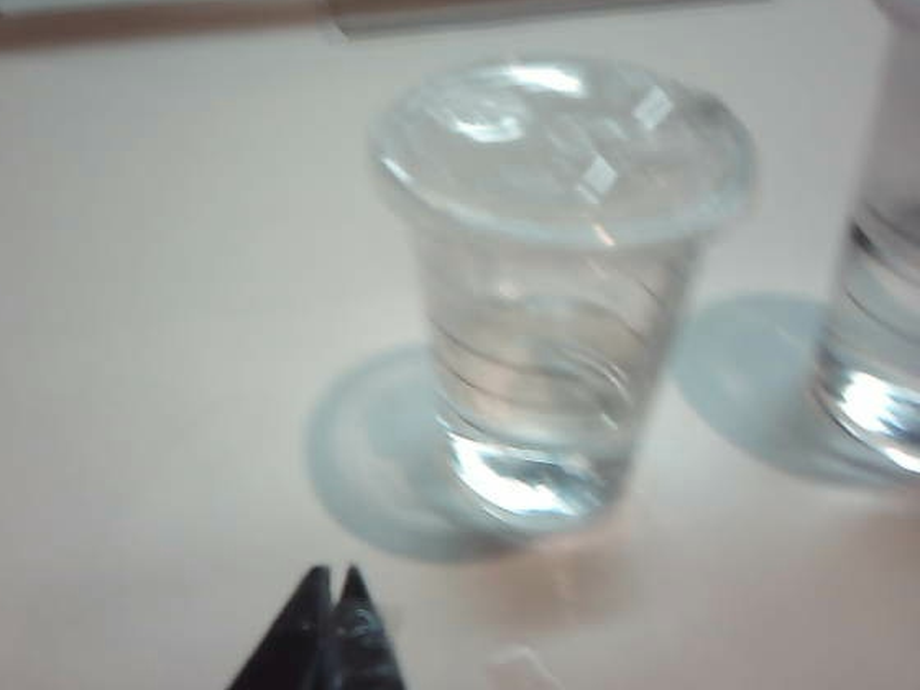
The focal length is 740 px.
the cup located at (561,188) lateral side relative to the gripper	Right.
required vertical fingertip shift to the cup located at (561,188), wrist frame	0.015 m up.
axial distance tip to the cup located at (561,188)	0.108 m.
